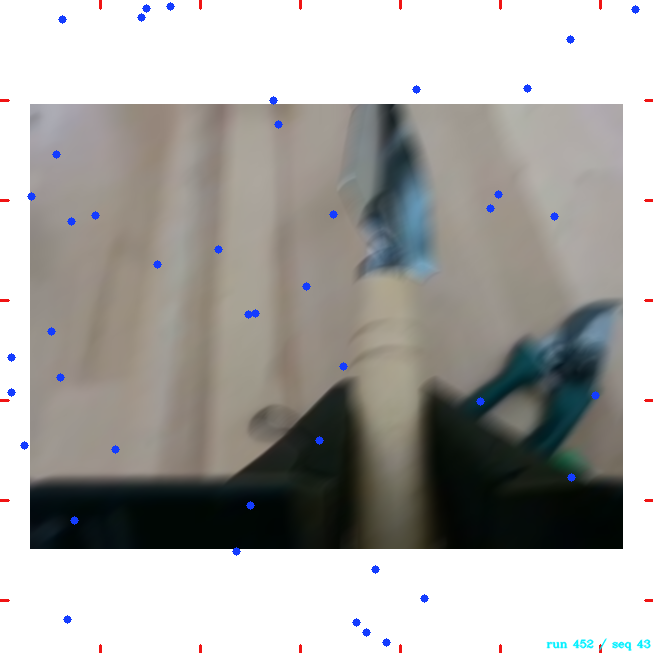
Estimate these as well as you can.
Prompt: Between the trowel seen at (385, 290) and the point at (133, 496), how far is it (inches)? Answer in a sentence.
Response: The point at (133, 496) and the trowel seen at (385, 290) are 3 inches apart.

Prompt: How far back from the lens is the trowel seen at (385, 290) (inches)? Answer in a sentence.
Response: Along the camera's viewing axis, the trowel seen at (385, 290) is 4 inches out.

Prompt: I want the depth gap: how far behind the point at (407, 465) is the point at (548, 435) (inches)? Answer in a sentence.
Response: From the camera, the point at (548, 435) is more distant than the point at (407, 465) by 5 inches.

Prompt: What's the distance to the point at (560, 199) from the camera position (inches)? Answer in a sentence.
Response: The point at (560, 199) lies at roughly 12 inches from the camera.

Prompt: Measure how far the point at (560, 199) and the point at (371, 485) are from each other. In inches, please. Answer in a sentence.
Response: Going straight from the point at (560, 199) to the point at (371, 485) covers 12 inches.

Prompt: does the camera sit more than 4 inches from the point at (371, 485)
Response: Nope

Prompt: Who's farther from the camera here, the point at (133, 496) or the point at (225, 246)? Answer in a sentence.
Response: Of the pair the point at (133, 496) and the point at (225, 246), the one farther out is the point at (225, 246).

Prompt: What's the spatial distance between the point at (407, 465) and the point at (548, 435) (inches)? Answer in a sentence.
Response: distance from the point at (407, 465) to the point at (548, 435) is roughly 7 inches

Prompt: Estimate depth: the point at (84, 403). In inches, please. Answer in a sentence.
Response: The camera is separated from the point at (84, 403) by 9 inches.

